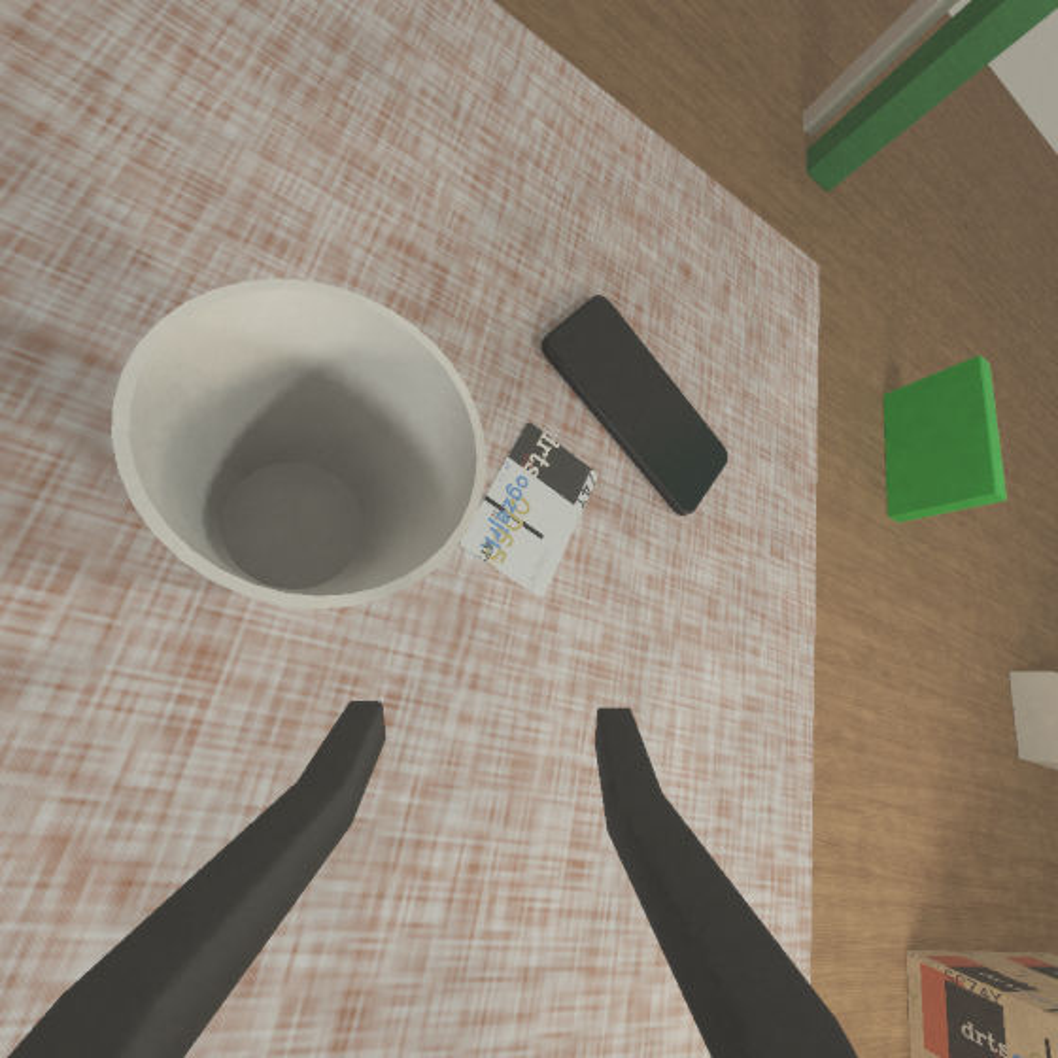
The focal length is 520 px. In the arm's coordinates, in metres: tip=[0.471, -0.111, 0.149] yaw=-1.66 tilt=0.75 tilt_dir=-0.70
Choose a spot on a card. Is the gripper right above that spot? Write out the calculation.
Card: at (531, 511)
Going straight down, the gripper lands at: (380, 693)
Error right in the picture ~ 0.072 m
Error up in the picture ~ 0.096 m
Picture right, in the arm's axes = (cos(yaw), sin(yaw)) = (cos(-1.66), sin(-1.66)) = (-0.089, -0.996)
Picture up, in the arm's axes = (-sin(yaw), cos(yaw)) = (0.996, -0.089)
Move = error right * picture right + error up * picture up = 0.072 * (-0.089, -0.996) + 0.096 * (0.996, -0.089) = (0.089, -0.080) m
New position = tip + move = (0.471, -0.111) + (0.089, -0.080) = (0.560, -0.191) m
Length of the move = sqrt(0.089**2 + (-0.080)**2) = 0.120 m
Lined up (within 0.02 m)? 0.120 >= 0.02, so no
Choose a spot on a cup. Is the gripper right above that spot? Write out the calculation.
Cup: at (299, 443)
Going straight down, the gripper lands at: (380, 693)
Error right in the picture ~ -0.048 m
Error up in the picture ~ 0.099 m
Picture right, in the arm's axes = (cos(yaw), sin(yaw)) = (cos(-1.66), sin(-1.66)) = (-0.089, -0.996)
Picture up, in the arm's axes = (-sin(yaw), cos(yaw)) = (0.996, -0.089)
Move = error right * picture right + error up * picture up = -0.048 * (-0.089, -0.996) + 0.099 * (0.996, -0.089) = (0.103, 0.039) m
New position = tip + move = (0.471, -0.111) + (0.103, 0.039) = (0.574, -0.072) m
Length of the move = sqrt(0.103**2 + 0.039**2) = 0.110 m
Lined up (within 0.02 m)? 0.110 >= 0.02, so no
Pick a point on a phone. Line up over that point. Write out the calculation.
Phone: at (637, 403)
Going straight down, the gripper lands at: (380, 693)
Error right in the picture ~ 0.142 m
Error up in the picture ~ 0.176 m
Picture right, in the arm's axes = (cos(yaw), sin(yaw)) = (cos(-1.66), sin(-1.66)) = (-0.089, -0.996)
Picture up, in the arm's axes = (-sin(yaw), cos(yaw)) = (0.996, -0.089)
Move = error right * picture right + error up * picture up = 0.142 * (-0.089, -0.996) + 0.176 * (0.996, -0.089) = (0.163, -0.157) m
New position = tip + move = (0.471, -0.111) + (0.163, -0.157) = (0.634, -0.268) m
Length of the move = sqrt(0.163**2 + (-0.157)**2) = 0.226 m
Lined up before moving (within 0.02 m)? 0.226 >= 0.02, so no
